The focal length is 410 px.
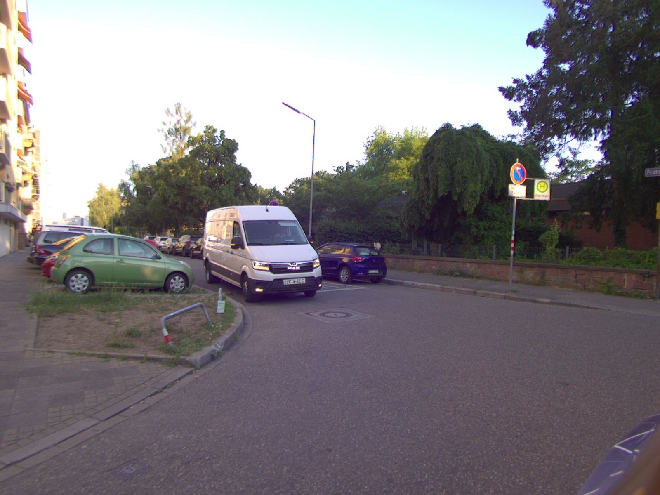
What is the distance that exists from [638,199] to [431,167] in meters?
10.3

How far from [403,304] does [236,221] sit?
17.1ft

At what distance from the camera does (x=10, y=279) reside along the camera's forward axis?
11686 mm

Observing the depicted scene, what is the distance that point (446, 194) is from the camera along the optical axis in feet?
62.2

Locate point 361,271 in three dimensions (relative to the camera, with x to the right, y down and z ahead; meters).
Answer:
(1.05, 0.80, 14.26)

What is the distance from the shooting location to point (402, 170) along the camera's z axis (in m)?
55.2

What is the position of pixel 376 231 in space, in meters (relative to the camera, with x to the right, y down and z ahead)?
(2.94, -1.00, 26.50)

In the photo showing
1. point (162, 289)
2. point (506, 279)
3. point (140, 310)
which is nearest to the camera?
point (140, 310)

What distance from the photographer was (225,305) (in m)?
8.84

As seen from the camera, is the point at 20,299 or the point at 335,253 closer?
the point at 20,299

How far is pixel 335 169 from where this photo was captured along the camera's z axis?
2462cm

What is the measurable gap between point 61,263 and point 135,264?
1.70 meters

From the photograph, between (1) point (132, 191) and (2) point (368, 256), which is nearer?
(2) point (368, 256)

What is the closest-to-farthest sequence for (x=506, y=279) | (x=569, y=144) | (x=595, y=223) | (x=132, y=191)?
(x=506, y=279), (x=595, y=223), (x=569, y=144), (x=132, y=191)

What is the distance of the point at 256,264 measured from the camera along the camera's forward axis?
32.9 feet

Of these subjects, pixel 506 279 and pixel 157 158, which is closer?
pixel 506 279

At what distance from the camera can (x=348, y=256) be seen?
14.6 metres

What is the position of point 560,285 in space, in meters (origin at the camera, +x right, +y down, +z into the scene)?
(7.14, 1.13, 13.37)

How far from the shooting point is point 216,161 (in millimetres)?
47677

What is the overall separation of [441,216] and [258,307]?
11.9m

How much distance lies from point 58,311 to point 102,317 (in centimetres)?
97

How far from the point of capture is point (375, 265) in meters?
14.6

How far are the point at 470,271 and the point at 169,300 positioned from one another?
1129cm
